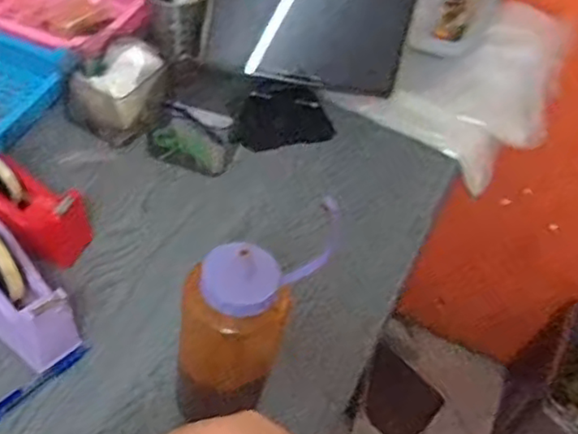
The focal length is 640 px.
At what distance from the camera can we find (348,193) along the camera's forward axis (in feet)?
2.799

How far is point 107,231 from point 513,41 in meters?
0.638

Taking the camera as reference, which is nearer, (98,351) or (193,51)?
(98,351)

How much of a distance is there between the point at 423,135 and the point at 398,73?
0.299 feet

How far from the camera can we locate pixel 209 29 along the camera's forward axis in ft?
2.814

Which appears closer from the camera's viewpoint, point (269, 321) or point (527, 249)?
point (269, 321)

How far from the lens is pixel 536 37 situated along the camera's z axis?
3.407 ft

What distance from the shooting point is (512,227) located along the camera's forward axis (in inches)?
55.27

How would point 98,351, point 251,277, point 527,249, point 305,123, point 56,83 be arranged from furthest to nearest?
point 527,249, point 305,123, point 56,83, point 98,351, point 251,277

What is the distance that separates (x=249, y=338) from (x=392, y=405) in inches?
41.64

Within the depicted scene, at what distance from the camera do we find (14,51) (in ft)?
2.862

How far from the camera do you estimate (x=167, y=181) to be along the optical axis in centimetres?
81.5

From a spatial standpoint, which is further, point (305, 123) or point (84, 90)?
point (305, 123)

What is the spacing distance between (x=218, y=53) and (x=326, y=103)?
15.7 centimetres

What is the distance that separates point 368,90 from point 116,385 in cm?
51.0

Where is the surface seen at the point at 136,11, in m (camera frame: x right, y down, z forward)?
(-0.224, -0.293, 0.937)

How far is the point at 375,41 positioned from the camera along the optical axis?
2.846 feet

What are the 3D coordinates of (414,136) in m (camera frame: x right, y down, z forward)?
(0.158, -0.104, 0.923)

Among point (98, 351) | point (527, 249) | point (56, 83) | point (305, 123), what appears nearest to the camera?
point (98, 351)

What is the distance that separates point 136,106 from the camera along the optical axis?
32.85 inches

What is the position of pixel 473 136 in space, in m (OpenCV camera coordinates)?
(0.236, -0.103, 0.938)

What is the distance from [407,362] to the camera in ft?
4.852

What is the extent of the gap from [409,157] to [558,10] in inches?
17.15
